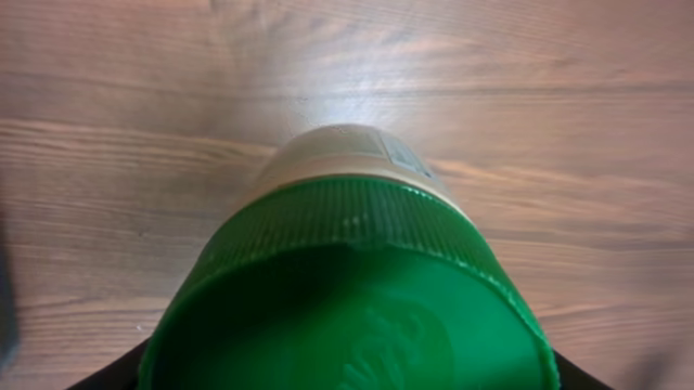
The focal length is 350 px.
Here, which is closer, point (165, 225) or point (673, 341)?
point (165, 225)

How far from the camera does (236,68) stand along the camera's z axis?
321 mm

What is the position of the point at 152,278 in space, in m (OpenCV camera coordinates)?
(-0.194, 0.082, 0.346)

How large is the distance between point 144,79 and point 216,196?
4.74 inches

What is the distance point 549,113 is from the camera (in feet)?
1.262

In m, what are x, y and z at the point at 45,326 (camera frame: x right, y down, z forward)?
(-0.293, 0.126, 0.337)

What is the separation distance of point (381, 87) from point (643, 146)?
0.331 m

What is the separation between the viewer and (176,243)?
0.342 metres

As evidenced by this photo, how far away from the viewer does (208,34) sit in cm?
31.1

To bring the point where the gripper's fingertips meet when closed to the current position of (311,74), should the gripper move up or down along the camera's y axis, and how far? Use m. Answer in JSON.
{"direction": "up", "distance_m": 0.149}

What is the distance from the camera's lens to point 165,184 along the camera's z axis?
0.330 meters

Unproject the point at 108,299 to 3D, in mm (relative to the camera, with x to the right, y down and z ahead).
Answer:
(-235, 102, 343)

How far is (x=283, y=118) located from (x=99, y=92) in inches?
6.31

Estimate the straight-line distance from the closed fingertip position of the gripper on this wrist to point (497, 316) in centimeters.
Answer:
5.1

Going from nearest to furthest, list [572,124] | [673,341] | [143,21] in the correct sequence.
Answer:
[143,21]
[572,124]
[673,341]

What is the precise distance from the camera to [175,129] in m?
0.322

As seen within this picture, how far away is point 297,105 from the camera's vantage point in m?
0.337

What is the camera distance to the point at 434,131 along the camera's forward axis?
366 mm

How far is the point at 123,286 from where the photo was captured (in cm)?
34.2

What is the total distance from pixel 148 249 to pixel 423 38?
0.339m

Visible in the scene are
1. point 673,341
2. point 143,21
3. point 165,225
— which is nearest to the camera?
point 143,21

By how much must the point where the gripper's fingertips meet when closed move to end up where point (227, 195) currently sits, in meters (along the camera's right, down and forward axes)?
(-0.116, -0.034, 0.246)

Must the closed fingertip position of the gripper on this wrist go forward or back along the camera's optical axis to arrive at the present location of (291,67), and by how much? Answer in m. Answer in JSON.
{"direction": "forward", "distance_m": 0.234}

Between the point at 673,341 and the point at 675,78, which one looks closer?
the point at 675,78

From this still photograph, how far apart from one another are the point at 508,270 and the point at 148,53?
1.434 ft

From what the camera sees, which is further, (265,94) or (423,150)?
(423,150)

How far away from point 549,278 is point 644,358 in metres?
0.215
